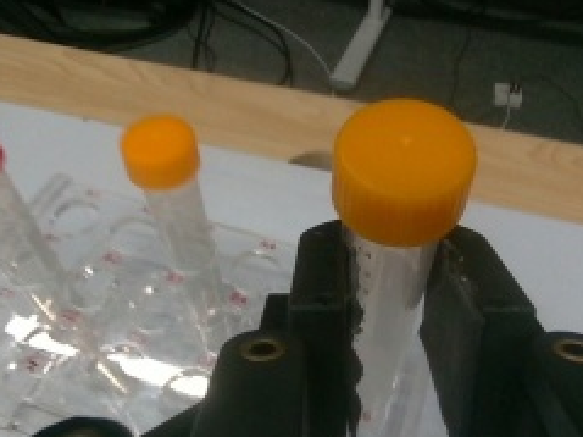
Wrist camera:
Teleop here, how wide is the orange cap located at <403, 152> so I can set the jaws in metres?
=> roughly 0.016 m
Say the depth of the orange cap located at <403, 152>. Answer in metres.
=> It's about 0.062 m away.
